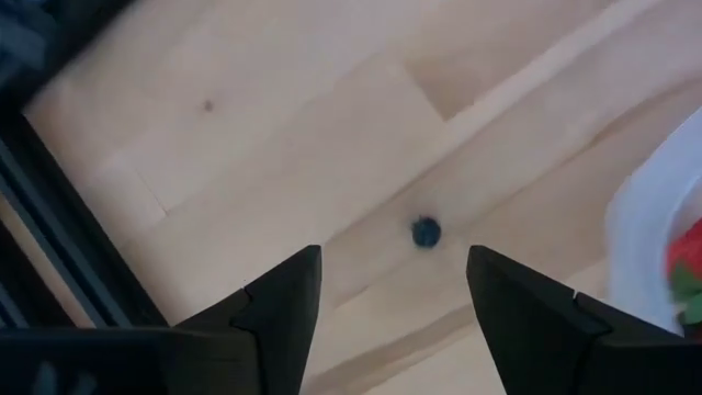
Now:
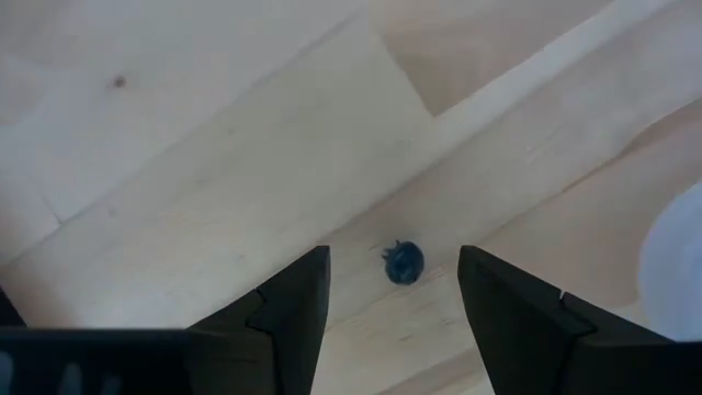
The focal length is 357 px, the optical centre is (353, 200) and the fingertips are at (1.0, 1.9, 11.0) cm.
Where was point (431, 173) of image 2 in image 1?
[443, 165]
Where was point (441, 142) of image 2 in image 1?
[449, 140]
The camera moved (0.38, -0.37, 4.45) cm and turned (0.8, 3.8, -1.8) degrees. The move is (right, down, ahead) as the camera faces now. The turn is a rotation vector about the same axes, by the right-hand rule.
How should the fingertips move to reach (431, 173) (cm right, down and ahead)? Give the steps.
Same point in image 1: (443, 165)
Lens distortion: small
Corrected for the turn = (443, 165) rotated by (-0.8, -3.8, 1.8) degrees = (419, 173)
Parallax in x = 419 - 431 = -12 px
Pixels from centre = 419 - 353 = 66 px
Depth = (focal length × move right - pixels from centre × move ahead) / parallax = (357 × 0.38 - 66 × 4.45) / (-12) = (135.66 - 293.7) / (-12) = -158.04 / (-12) = 13.2 cm
Right of the camera = (x - centre x) × depth / focal length = (431 - 353) × 13.2 / 357 = 2.9 cm
Down from the camera = (y - centre y) × depth / focal length = (173 - 200) × 13.2 / 357 = -1.0 cm
From the fingertips = (right, down, depth) - fingertips = (2.9, -1.0, 13.2) - (1.0, 1.9, 11.0) = (1.9, -2.9, 2.2) cm
If I closed now, would that point be between the fingertips? no
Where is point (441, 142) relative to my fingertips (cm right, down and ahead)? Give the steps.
Same point in image 1: (449, 140)
Lens distortion: small
Corrected for the turn = (449, 140) rotated by (-0.8, -3.8, 1.8) degrees = (426, 149)
Parallax in x = 426 - 441 = -15 px
Pixels from centre = 426 - 353 = 73 px
Depth = (focal length × move right - pixels from centre × move ahead) / parallax = (357 × 0.38 - 73 × 4.45) / (-15) = (135.66 - 324.85) / (-15) = -189.19 / (-15) = 12.6 cm
Right of the camera = (x - centre x) × depth / focal length = (441 - 353) × 12.6 / 357 = 3.1 cm
Down from the camera = (y - centre y) × depth / focal length = (142 - 200) × 12.6 / 357 = -2.0 cm
From the fingertips = (right, down, depth) - fingertips = (3.1, -2.0, 12.6) - (1.0, 1.9, 11.0) = (2.1, -3.9, 1.6) cm
If I closed now, would that point be between the fingertips? no
